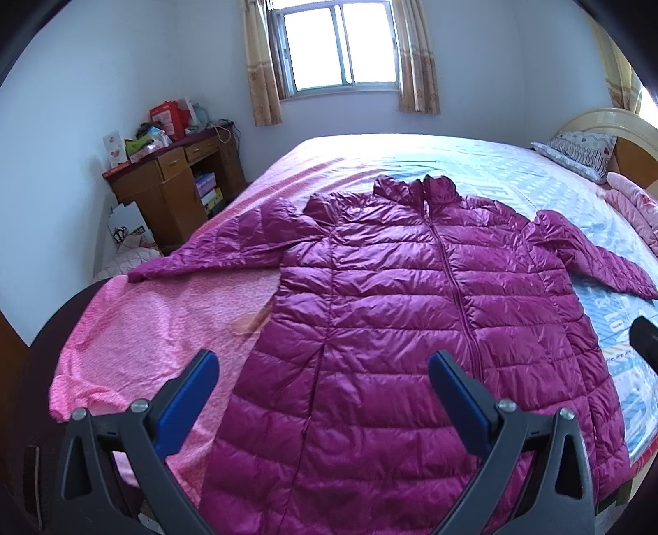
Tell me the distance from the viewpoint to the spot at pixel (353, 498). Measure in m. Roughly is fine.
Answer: ~0.13 m.
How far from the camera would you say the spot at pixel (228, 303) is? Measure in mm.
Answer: ~305 mm.
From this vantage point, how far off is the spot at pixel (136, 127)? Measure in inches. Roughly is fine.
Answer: ~53 in.
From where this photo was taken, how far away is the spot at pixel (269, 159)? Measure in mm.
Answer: ~2104 mm.
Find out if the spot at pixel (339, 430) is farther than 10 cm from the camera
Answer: Yep.
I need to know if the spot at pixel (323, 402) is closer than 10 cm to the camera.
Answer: Nope.
